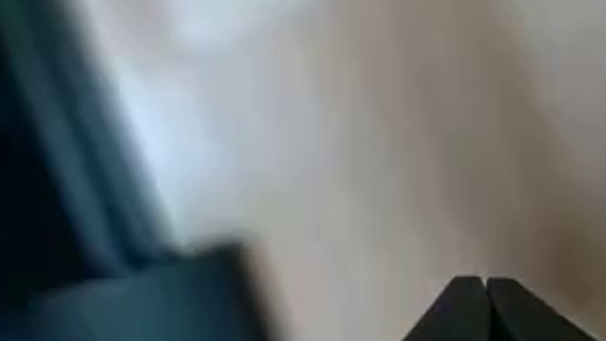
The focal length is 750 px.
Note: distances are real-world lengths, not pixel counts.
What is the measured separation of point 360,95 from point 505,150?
1.00 inches

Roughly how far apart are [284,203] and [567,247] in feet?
0.165

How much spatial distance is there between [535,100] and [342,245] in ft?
0.141

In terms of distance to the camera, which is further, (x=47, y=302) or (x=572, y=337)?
(x=47, y=302)

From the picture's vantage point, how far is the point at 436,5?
10.9cm

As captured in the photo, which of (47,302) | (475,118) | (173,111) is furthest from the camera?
(47,302)

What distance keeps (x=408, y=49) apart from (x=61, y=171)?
0.084 metres

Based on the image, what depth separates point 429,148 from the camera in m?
0.115

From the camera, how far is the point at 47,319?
168 millimetres

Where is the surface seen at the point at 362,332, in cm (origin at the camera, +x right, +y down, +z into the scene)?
(1.1, 2.8, 13.1)

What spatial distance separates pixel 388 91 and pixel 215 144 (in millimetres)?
37

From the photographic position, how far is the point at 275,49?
127 mm

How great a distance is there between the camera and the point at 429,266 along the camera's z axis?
0.393 feet

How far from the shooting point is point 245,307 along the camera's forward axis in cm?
14.0

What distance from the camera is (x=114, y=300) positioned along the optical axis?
153 mm

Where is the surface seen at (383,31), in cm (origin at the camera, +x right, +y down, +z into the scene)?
(1.3, -2.1, 11.5)

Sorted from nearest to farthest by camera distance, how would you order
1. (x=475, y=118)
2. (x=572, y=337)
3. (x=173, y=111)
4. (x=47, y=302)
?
(x=572, y=337)
(x=475, y=118)
(x=173, y=111)
(x=47, y=302)

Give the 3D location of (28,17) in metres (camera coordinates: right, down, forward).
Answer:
(-0.053, -0.030, 0.158)

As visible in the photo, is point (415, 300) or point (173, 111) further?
point (173, 111)

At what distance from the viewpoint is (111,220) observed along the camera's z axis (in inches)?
6.22

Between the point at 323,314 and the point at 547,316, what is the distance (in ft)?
0.182

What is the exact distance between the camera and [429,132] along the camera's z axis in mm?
114
